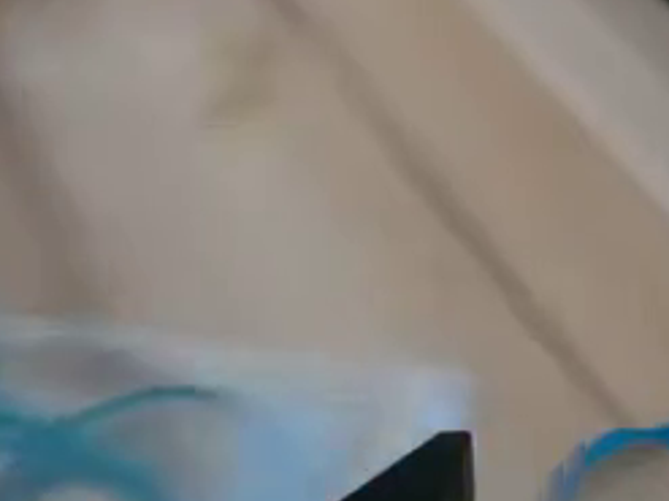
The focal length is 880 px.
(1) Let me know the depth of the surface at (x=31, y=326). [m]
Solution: About 0.209 m.
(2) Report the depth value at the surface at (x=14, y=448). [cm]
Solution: Close to 18.8 cm.
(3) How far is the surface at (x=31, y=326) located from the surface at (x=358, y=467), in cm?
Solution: The distance is about 7.9 cm.
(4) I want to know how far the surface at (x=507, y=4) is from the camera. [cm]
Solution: Approximately 25.8 cm.
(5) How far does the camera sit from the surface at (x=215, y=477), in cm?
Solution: I'd estimate 18.2 cm.
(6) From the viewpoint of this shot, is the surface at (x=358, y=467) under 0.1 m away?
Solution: nope
